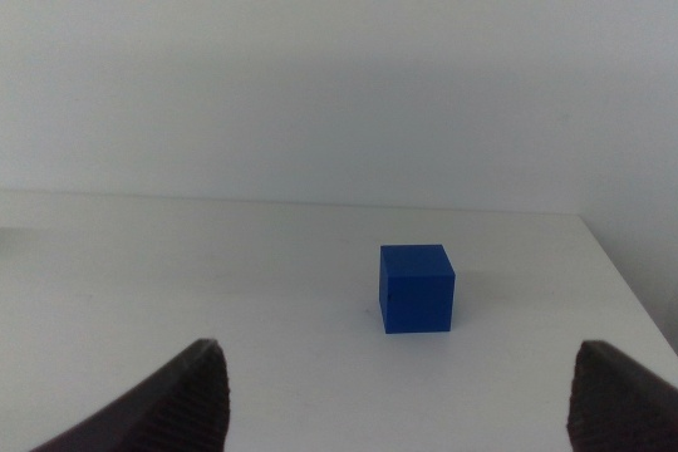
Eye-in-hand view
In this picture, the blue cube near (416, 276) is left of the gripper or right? right
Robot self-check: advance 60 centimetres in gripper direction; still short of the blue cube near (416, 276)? no
